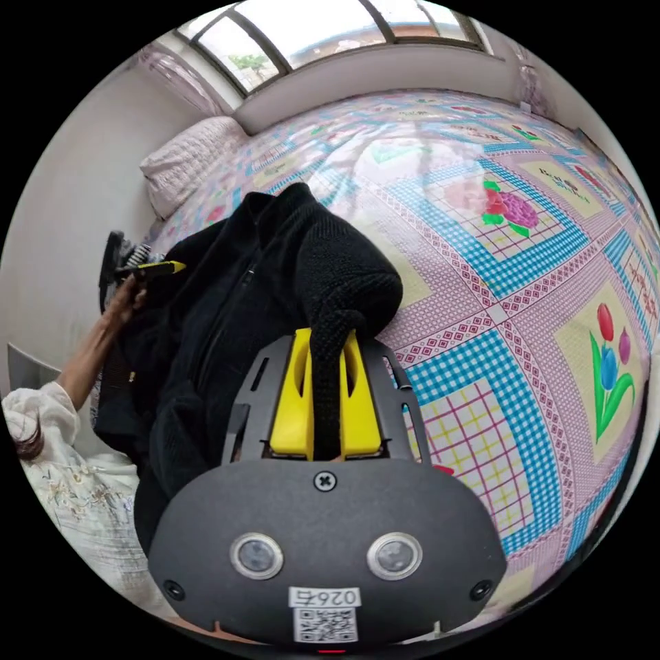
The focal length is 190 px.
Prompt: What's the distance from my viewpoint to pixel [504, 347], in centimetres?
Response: Around 14.4 centimetres.

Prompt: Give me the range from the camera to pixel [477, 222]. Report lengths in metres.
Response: I'd say 0.189 metres.

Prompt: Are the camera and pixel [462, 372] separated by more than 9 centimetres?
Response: yes

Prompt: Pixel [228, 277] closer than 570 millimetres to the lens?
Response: yes

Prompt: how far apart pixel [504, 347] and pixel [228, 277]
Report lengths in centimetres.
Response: Straight line: 40.8 centimetres.

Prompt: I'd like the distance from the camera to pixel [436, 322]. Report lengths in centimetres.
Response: 18.1 centimetres, roughly.

